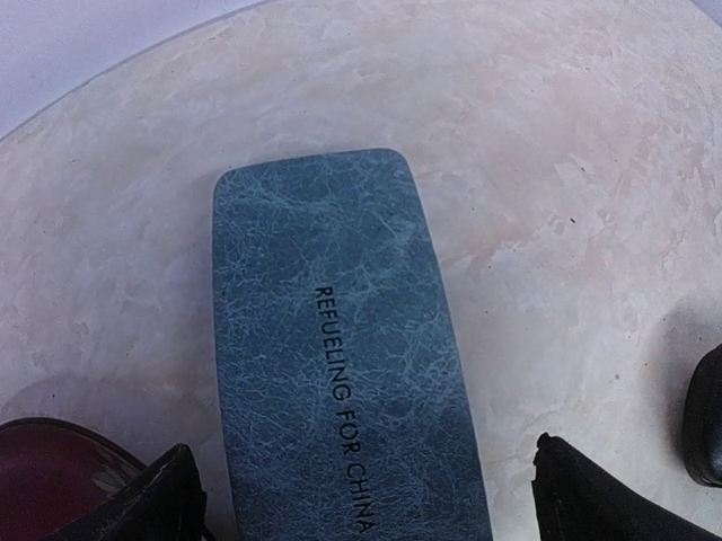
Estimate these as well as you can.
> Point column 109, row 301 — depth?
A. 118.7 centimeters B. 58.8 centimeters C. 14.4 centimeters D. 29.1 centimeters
C.
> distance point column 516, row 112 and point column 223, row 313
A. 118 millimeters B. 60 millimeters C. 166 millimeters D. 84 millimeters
C.
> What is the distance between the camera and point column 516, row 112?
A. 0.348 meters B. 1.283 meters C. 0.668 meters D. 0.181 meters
D.
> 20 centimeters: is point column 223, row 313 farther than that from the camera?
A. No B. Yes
A.
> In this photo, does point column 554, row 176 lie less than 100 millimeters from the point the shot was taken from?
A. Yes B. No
B.
